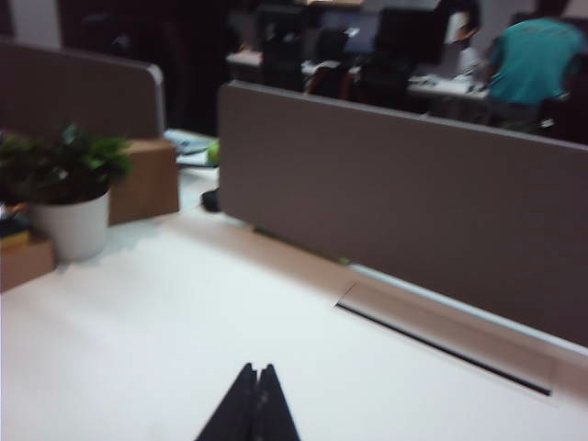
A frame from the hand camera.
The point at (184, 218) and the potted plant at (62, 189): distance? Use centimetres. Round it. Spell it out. Thirty-one centimetres.
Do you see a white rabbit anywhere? No.
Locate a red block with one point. Not in this picture.
